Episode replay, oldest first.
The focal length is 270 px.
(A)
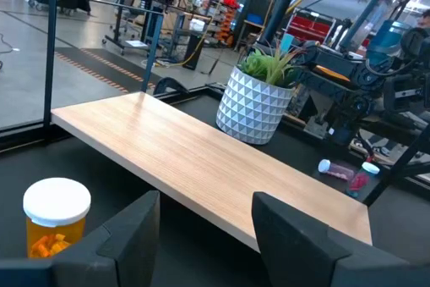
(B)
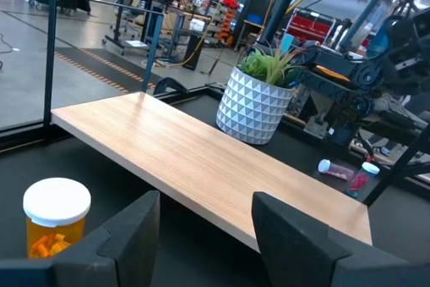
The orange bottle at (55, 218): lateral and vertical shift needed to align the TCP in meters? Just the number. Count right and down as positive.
-0.094, 0.044
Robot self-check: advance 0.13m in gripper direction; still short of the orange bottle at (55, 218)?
No
